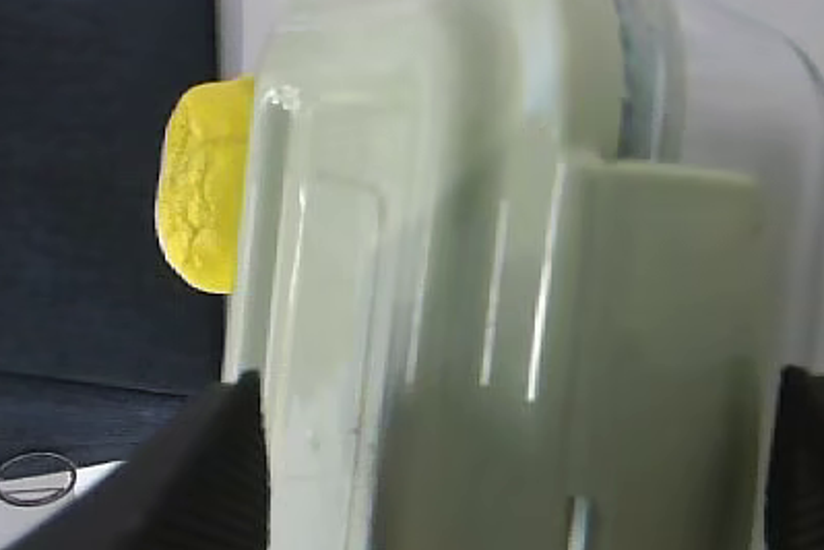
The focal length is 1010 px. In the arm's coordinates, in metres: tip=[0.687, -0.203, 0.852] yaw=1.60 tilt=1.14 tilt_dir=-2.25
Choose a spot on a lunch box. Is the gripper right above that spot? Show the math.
Lunch box: at (519, 327)
Going straight down, the gripper lands at: (513, 437)
Offset right in the image ≈ 0.012 m
Offset up in the image ≈ 0.012 m
Image right, in the arm's axes = (cos(yaw), sin(yaw)) = (cos(1.60), sin(1.60)) = (-0.029, 1.000)
Image up, in the arm's axes = (-sin(yaw), cos(yaw)) = (-1.000, -0.029)
Move = offset right · image right + offset up · image up = 0.012 · (-0.029, 1.000) + 0.012 · (-1.000, -0.029) = (-0.012, 0.012) m
New position = tip + move = (0.687, -0.203) + (-0.012, 0.012) = (0.675, -0.191) m
Length of the move = √((-0.012)² + 0.012²) = 0.017 m
Lined up (within 0.02 m)? 0.017 < 0.02, so yes
